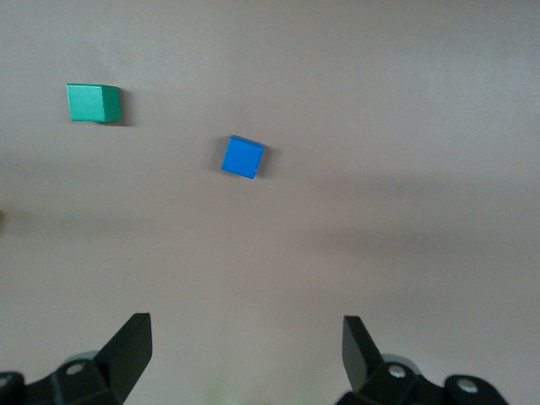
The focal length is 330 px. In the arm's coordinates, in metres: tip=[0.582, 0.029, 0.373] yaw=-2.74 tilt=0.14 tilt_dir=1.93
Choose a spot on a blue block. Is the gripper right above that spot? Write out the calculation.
Blue block: at (245, 152)
Spot straight below the gripper: (264, 182)
Offset right in the picture ≈ -0.027 m
Offset up in the picture ≈ 0.053 m
Picture right, in the arm's axes = (cos(yaw), sin(yaw)) = (cos(-2.74), sin(-2.74)) = (-0.920, -0.391)
Picture up, in the arm's axes = (-sin(yaw), cos(yaw)) = (0.391, -0.920)
Move = offset right × picture right + offset up × picture up = -0.027 × (-0.920, -0.391) + 0.053 × (0.391, -0.920) = (0.046, -0.038) m
Goal = tip + move = (0.582, 0.029) + (0.046, -0.038) = (0.628, -0.009) m
Length of the move = √(0.046² + (-0.038)²) = 0.060 m
Lined up (within 0.02 m)? 0.060 ≥ 0.02, so no
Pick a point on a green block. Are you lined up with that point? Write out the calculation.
Green block: at (94, 103)
Spot straight below the gripper: (264, 182)
Offset right in the picture ≈ -0.228 m
Offset up in the picture ≈ 0.123 m
Picture right, in the arm's axes = (cos(yaw), sin(yaw)) = (cos(-2.74), sin(-2.74)) = (-0.920, -0.391)
Picture up, in the arm's axes = (-sin(yaw), cos(yaw)) = (0.391, -0.920)
Move = offset right × picture right + offset up × picture up = -0.228 × (-0.920, -0.391) + 0.123 × (0.391, -0.920) = (0.258, -0.024) m
Goal = tip + move = (0.582, 0.029) + (0.258, -0.024) = (0.840, 0.005) m
Length of the move = √(0.258² + (-0.024)²) = 0.259 m
Lined up (within 0.02 m)? 0.259 ≥ 0.02, so no
